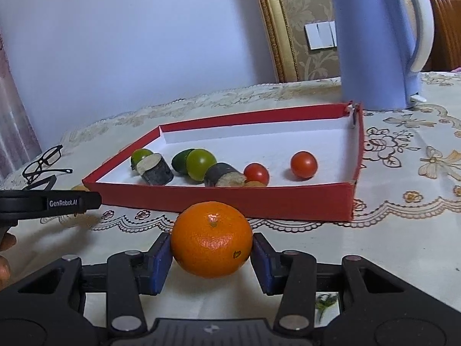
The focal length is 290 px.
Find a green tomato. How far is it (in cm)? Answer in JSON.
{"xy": [200, 160], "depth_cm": 31.2}
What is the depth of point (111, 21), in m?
1.010
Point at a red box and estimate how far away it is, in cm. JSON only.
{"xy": [268, 138], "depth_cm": 38.3}
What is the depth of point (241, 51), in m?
0.996
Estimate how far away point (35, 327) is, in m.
0.048
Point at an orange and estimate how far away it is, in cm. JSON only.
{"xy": [210, 239], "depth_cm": 11.7}
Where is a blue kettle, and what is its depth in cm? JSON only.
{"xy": [382, 58], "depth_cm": 34.6}
